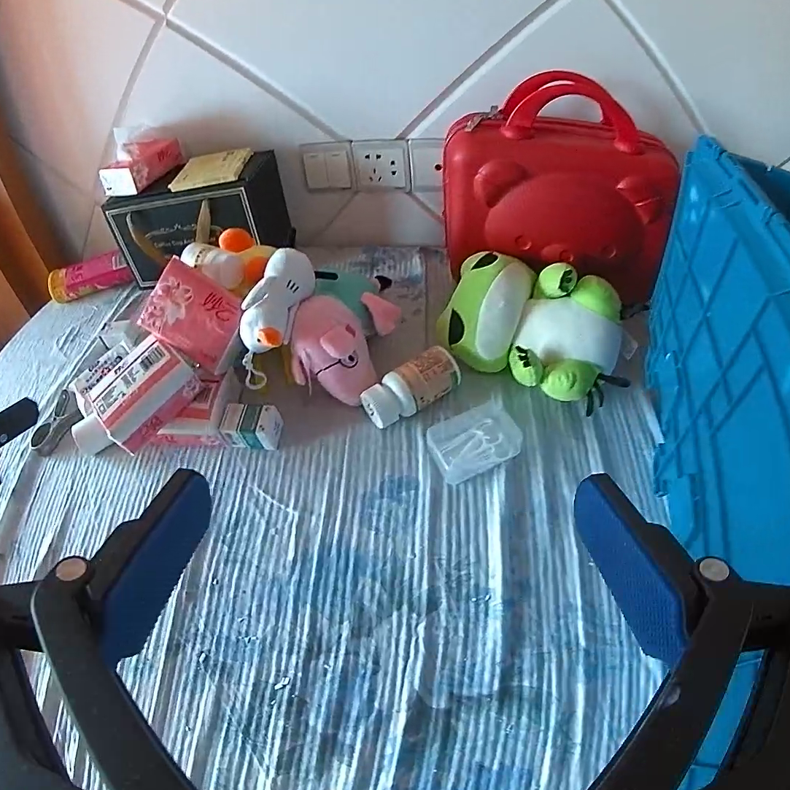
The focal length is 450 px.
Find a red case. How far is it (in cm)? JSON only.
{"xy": [537, 190], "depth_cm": 45.6}
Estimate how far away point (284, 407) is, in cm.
51.7
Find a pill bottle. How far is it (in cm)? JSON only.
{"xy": [432, 374], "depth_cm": 47.0}
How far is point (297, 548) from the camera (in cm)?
39.7
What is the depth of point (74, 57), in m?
0.509
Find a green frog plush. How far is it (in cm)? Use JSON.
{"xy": [554, 328], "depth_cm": 45.4}
